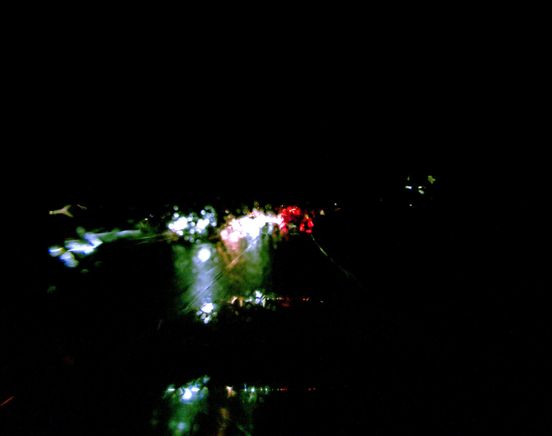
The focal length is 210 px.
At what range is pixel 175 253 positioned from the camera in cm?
885

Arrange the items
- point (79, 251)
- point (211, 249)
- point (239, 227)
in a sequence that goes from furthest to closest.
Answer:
point (239, 227) > point (211, 249) > point (79, 251)

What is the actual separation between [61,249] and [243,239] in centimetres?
968

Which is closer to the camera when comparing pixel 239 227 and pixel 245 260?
pixel 245 260

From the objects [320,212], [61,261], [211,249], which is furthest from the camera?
[320,212]

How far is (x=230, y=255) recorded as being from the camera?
8423mm

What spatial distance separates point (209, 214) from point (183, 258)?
29.2 ft

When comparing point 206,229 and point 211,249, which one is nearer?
point 211,249

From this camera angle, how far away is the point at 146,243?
39.3ft

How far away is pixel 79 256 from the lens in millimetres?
5502

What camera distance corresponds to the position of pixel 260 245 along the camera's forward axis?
1129 centimetres

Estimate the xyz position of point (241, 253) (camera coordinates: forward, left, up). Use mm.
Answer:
(8740, 1637, -1544)

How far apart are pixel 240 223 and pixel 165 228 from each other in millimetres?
11248

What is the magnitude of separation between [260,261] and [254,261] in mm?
256

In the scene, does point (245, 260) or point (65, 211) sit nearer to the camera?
point (245, 260)

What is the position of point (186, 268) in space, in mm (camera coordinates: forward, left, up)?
(6260, 2822, -1539)

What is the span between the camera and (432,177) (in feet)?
36.8

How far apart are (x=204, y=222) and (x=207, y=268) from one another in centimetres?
882

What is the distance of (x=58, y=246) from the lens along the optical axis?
5.02 meters

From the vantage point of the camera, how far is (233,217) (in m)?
25.0

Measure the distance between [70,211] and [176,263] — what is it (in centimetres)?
6544

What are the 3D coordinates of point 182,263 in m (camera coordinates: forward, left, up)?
(6.75, 3.19, -1.51)

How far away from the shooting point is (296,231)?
13827 mm
